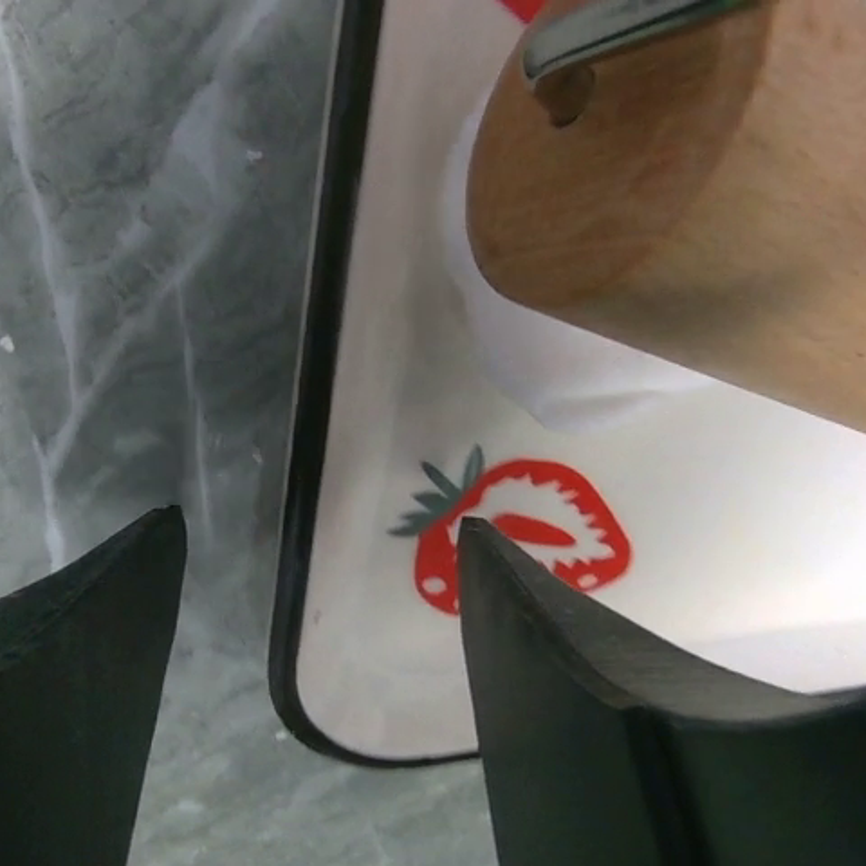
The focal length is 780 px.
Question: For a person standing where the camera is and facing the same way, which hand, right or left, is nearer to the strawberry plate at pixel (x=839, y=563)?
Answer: Right.

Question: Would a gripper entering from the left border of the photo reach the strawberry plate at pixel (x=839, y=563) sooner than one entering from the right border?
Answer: No.

